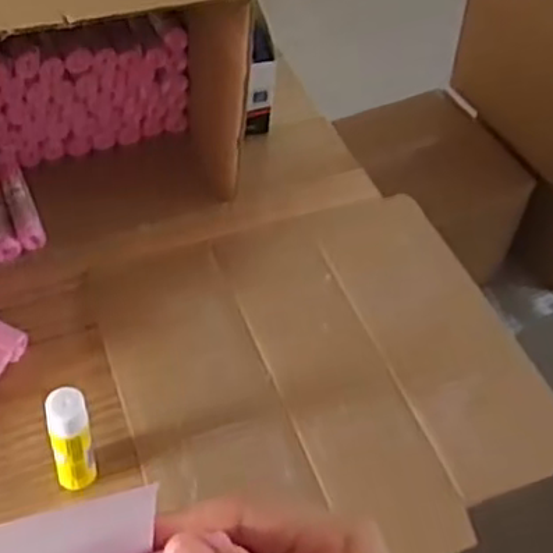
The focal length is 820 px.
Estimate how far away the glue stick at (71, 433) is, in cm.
62.1
